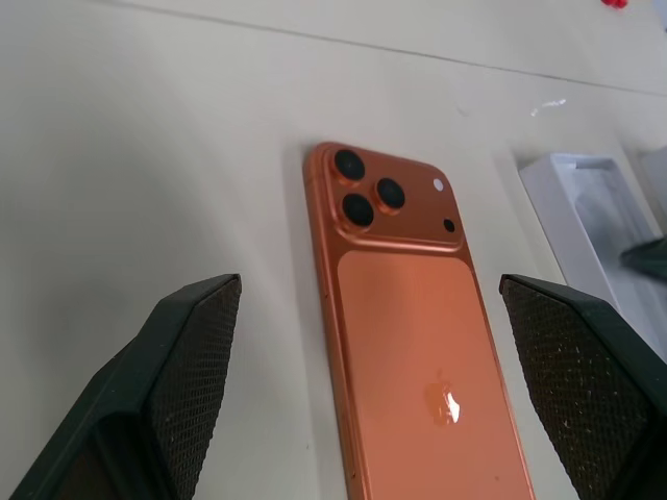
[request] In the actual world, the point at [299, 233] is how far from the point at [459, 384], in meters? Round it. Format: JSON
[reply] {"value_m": 0.09}
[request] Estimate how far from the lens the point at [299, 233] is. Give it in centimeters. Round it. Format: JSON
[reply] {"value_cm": 16}
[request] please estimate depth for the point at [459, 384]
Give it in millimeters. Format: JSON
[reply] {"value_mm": 161}
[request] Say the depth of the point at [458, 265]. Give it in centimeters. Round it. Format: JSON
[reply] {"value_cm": 19}
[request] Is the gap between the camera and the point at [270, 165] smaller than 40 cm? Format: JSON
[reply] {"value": true}
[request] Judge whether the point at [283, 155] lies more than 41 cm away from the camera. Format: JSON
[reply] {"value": false}
